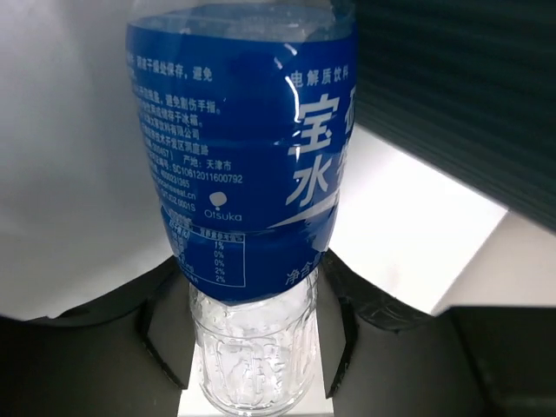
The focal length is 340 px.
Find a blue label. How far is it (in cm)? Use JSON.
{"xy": [248, 119], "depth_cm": 7.1}
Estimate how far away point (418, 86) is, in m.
0.102
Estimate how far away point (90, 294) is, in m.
0.149
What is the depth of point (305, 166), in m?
0.081
